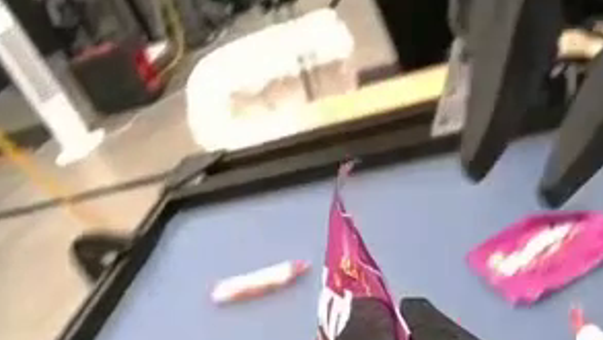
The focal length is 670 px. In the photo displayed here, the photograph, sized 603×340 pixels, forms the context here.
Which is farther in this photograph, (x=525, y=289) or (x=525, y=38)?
(x=525, y=289)

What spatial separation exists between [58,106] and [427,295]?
381.3 cm

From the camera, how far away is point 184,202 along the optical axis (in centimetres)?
68.3

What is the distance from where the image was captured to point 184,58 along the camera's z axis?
4.421 metres

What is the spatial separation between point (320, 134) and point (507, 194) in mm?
231

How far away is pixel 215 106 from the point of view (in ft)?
6.009

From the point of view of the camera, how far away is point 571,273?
0.384 m

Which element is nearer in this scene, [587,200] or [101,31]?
[587,200]

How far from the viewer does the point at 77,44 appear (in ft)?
14.594

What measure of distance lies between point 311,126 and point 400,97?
0.095 metres

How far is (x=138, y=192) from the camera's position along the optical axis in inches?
122.84

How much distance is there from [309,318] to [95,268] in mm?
282

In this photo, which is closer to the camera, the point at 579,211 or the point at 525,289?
the point at 525,289

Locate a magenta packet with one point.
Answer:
(352, 293)

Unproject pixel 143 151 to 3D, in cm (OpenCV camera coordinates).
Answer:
(-82.6, -9.1, 356.4)

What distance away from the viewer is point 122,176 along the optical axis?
3.390 metres

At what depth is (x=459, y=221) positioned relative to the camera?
476 millimetres

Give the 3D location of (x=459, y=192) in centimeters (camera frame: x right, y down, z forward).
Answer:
(12.1, 1.8, 50.5)
